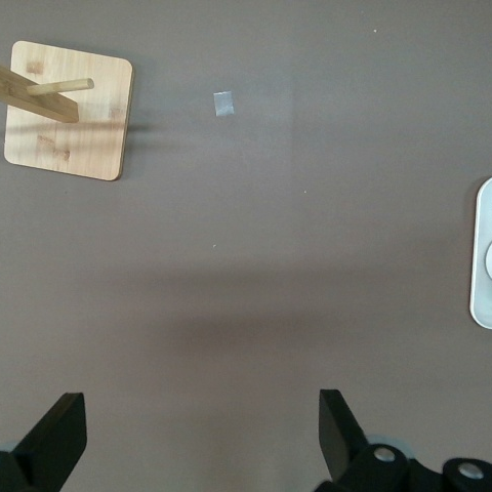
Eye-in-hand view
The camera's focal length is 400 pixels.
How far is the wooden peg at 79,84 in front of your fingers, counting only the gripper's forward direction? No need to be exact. 23 cm
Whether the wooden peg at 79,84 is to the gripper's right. no
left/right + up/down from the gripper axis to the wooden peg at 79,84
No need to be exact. 14 cm to the left and 20 cm up
